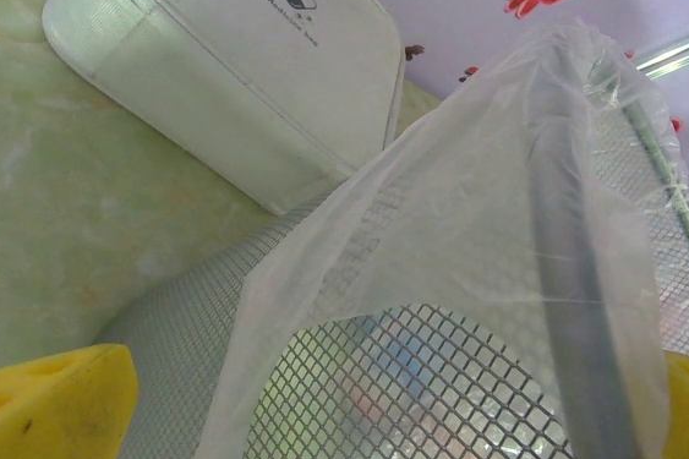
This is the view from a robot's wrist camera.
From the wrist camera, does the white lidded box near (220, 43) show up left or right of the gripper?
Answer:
left
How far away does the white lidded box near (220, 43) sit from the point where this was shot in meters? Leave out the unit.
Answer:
0.301
